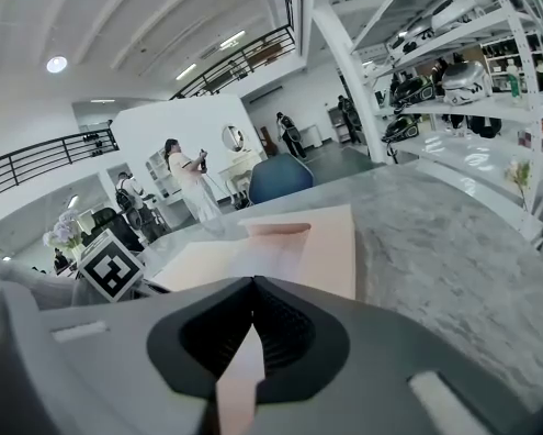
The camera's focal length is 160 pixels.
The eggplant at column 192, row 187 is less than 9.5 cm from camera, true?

I can't tell, because I don't see any eggplant.

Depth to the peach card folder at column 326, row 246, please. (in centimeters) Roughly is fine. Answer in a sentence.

The estimated depth of the peach card folder at column 326, row 246 from the camera is 21 cm.

